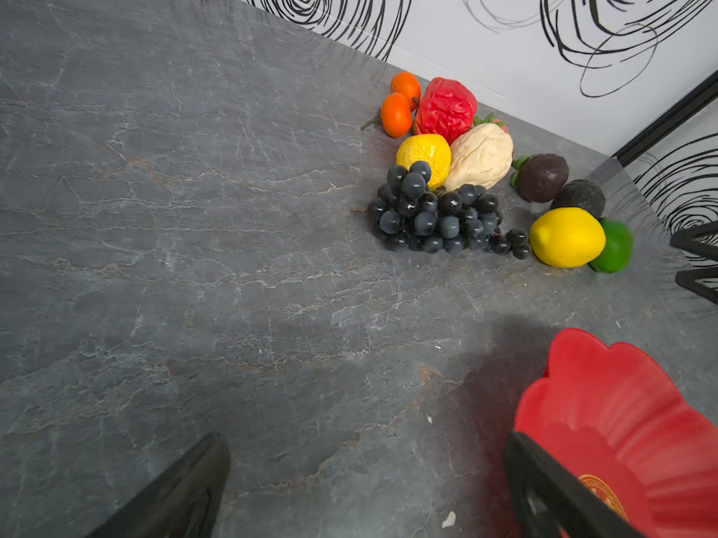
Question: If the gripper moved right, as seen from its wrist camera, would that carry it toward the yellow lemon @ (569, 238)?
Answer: yes

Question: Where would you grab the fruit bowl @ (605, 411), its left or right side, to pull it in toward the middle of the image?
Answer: left

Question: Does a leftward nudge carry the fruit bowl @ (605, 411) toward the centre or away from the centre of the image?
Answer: toward the centre

